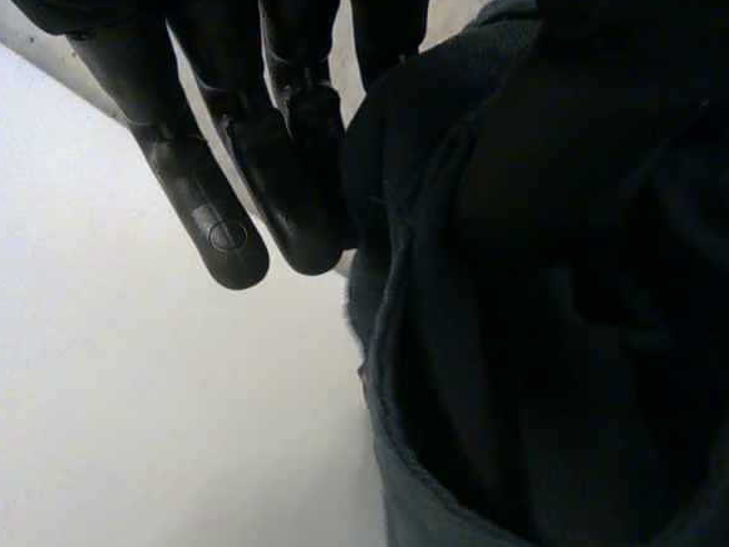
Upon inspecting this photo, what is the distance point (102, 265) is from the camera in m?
0.374

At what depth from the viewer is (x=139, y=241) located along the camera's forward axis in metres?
0.409

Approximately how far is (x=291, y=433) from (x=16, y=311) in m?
0.195

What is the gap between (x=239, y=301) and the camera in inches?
16.30

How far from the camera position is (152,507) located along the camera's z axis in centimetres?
27.4

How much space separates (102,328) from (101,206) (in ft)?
0.435

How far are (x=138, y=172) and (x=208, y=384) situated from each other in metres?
0.242

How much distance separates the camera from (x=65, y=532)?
0.246 meters

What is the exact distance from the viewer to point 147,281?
38.2 cm

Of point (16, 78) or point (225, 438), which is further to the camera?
point (16, 78)

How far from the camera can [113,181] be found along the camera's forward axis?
0.445 meters

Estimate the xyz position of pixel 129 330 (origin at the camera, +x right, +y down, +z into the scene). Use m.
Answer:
(-0.164, 0.040, 0.345)

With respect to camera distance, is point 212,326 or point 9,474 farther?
point 212,326

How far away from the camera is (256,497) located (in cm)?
30.6

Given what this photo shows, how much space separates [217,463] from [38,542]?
97mm

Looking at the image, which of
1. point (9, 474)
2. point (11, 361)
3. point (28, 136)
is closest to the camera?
point (9, 474)

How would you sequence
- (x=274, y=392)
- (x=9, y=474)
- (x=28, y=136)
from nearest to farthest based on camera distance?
(x=9, y=474), (x=274, y=392), (x=28, y=136)

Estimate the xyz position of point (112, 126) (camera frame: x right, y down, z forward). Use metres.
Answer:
(-0.258, -0.151, 0.502)

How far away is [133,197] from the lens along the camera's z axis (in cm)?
44.3

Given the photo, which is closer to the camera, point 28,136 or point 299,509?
point 299,509

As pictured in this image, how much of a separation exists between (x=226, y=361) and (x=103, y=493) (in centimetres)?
11.9

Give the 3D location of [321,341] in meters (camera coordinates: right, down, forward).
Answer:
(-0.037, 0.059, 0.429)
